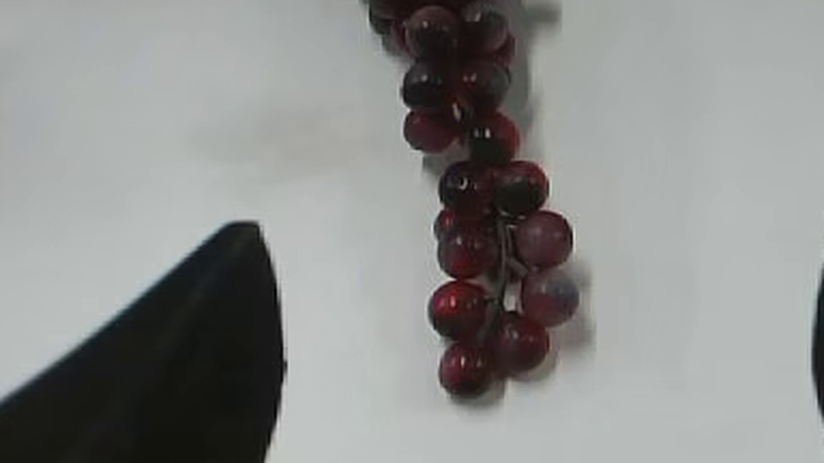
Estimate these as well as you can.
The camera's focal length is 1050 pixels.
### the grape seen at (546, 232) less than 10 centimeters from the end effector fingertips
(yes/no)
no

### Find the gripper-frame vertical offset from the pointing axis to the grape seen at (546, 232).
12.2 centimeters down

